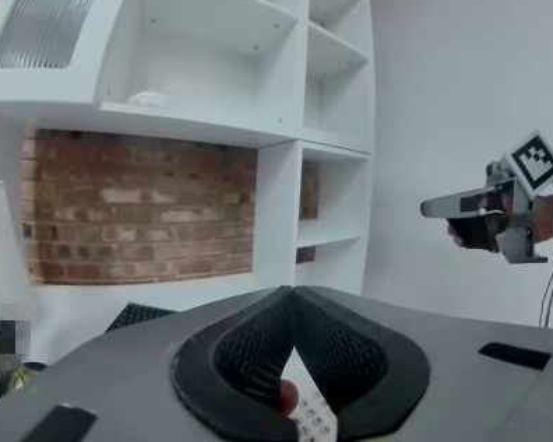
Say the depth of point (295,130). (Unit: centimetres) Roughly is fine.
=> 46 cm.
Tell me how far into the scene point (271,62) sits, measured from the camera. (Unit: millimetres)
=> It's about 520 mm away.
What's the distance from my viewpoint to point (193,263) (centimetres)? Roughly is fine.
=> 72 cm, roughly.
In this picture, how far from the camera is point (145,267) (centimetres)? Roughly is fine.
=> I'd estimate 64 cm.
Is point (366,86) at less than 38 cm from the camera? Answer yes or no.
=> no
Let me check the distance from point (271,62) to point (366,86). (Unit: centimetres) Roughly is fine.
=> About 32 cm.
